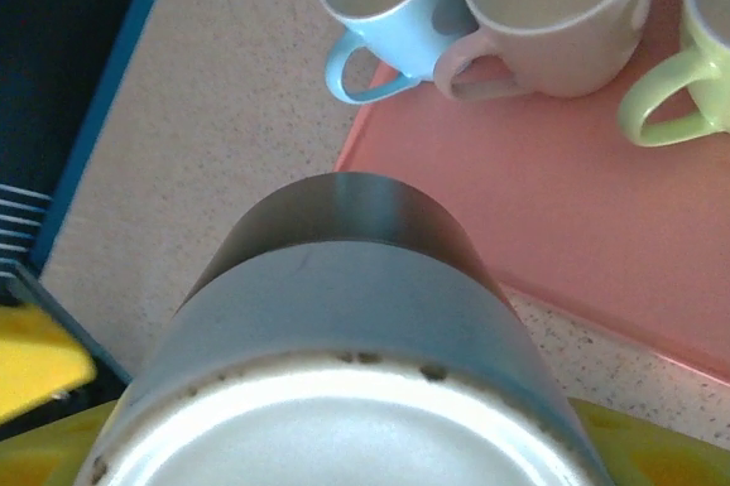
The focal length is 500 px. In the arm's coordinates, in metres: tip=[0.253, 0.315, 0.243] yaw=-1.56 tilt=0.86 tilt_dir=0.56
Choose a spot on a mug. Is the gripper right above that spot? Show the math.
Mug: at (560, 5)
Spot straight below the gripper: (343, 430)
Gap right in the image ≈ 0.038 m
Gap up in the image ≈ 0.175 m
Image right, in the arm's axes = (cos(yaw), sin(yaw)) = (cos(-1.56), sin(-1.56)) = (0.011, -1.000)
Image up, in the arm's axes = (-sin(yaw), cos(yaw)) = (1.000, 0.011)
Move = gap right × image right + gap up × image up = 0.038 × (0.011, -1.000) + 0.175 × (1.000, 0.011) = (0.175, -0.036) m
New position = tip + move = (0.253, 0.315) + (0.175, -0.036) = (0.428, 0.279) m
Length of the move = √(0.175² + (-0.036)²) = 0.179 m
Lined up (within 0.02 m)? 0.179 ≥ 0.02, so no
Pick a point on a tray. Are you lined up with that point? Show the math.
Tray: at (616, 232)
Spot straight below the gripper: (343, 430)
Gap right in the image ≈ 0.045 m
Gap up in the image ≈ 0.086 m
Image right, in the arm's axes = (cos(yaw), sin(yaw)) = (cos(-1.56), sin(-1.56)) = (0.011, -1.000)
Image up, in the arm's axes = (-sin(yaw), cos(yaw)) = (1.000, 0.011)
Move = gap right × image right + gap up × image up = 0.045 × (0.011, -1.000) + 0.086 × (1.000, 0.011) = (0.086, -0.044) m
New position = tip + move = (0.253, 0.315) + (0.086, -0.044) = (0.339, 0.271) m
Length of the move = √(0.086² + (-0.044)²) = 0.097 m
Lined up (within 0.02 m)? 0.097 ≥ 0.02, so no
